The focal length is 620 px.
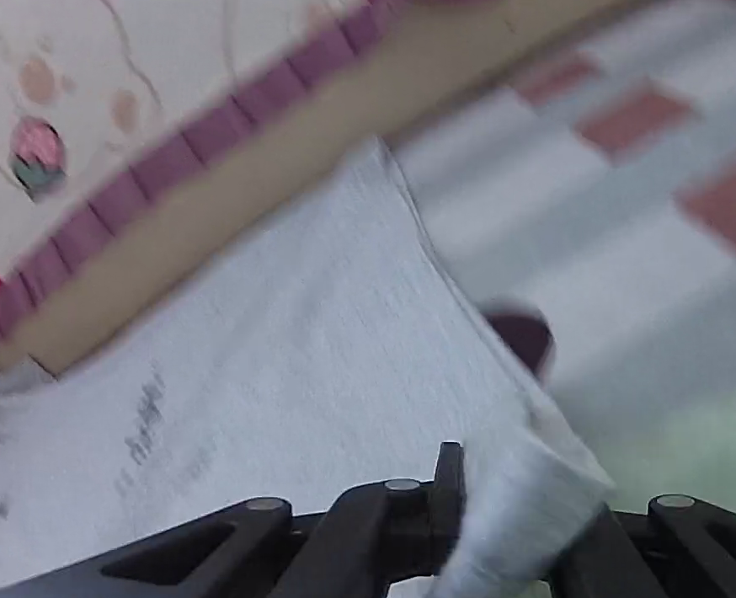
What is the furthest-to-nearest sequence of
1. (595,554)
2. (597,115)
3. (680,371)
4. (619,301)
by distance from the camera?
1. (597,115)
2. (619,301)
3. (680,371)
4. (595,554)

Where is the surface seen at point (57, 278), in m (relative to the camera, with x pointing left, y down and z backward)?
(0.320, -0.022, -0.592)

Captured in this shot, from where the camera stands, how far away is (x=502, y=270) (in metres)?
0.315

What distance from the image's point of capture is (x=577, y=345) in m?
0.246

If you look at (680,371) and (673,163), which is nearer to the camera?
(680,371)

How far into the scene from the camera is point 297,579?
0.227 feet

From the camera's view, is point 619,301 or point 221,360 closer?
point 619,301

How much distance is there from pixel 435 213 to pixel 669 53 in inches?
8.32

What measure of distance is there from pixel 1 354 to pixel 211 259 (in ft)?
0.929

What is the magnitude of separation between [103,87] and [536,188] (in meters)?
0.395

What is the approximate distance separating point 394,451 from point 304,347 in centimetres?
13.3

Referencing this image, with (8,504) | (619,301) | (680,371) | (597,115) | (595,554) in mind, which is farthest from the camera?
(8,504)

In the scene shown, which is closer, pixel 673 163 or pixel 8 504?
pixel 673 163

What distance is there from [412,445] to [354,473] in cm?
2.9

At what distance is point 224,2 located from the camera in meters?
0.490

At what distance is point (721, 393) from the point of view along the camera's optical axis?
0.187m

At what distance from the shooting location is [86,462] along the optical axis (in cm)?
43.8

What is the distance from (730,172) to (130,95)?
0.481m

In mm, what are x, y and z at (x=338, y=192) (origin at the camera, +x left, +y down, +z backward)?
(26, -90, -533)

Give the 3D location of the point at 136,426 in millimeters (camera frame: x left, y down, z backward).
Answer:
(171, 90, -431)

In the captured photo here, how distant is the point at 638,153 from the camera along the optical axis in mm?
323

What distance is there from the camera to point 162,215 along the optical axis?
0.576m

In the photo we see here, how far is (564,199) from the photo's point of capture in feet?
1.086
